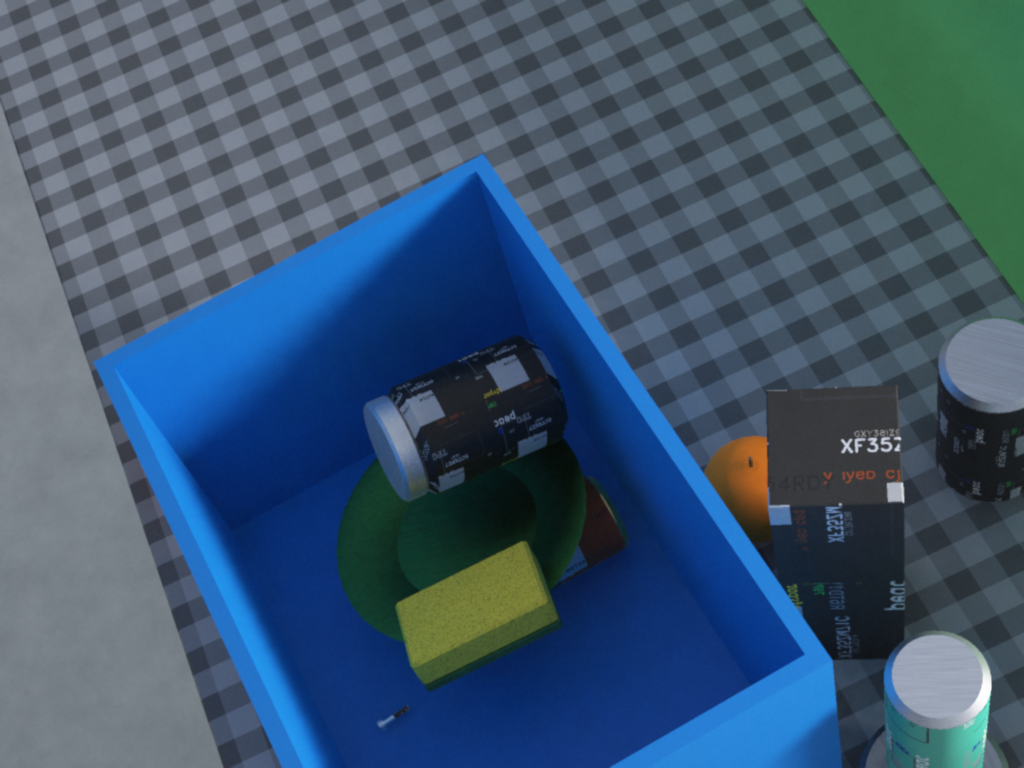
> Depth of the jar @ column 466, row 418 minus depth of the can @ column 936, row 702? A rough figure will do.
The gap is 15 centimeters.
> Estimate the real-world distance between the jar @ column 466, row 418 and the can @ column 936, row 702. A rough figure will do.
About 32 centimeters, straight-line.
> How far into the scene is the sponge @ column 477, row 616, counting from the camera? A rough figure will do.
About 103 centimeters.
